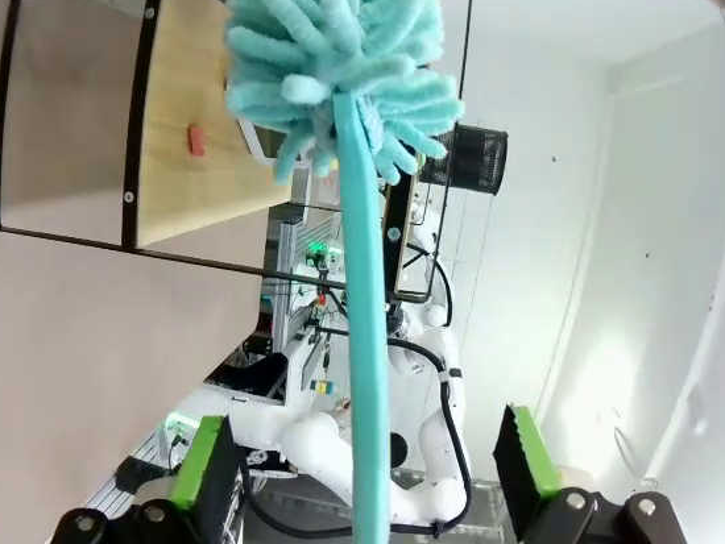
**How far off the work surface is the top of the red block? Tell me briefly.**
Its top is 6.5 inches up.

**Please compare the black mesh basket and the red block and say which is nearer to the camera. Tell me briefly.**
The red block, it seems.

